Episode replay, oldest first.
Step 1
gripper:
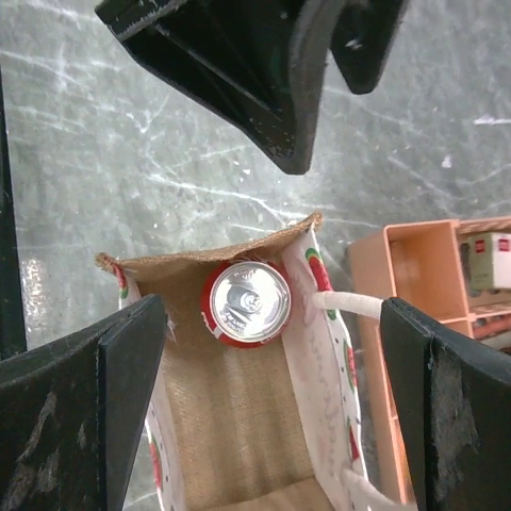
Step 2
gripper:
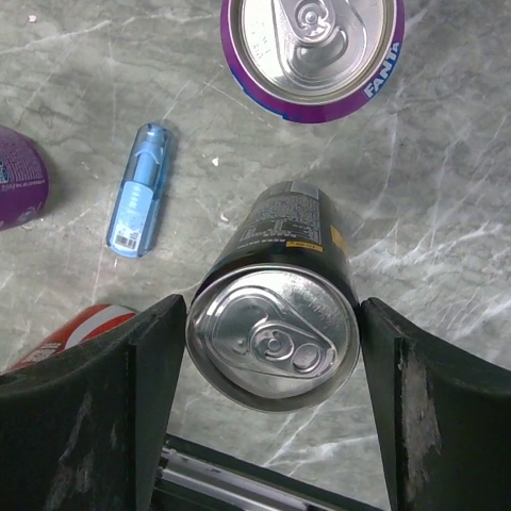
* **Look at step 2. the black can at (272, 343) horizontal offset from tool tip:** Left 0.002 meters.
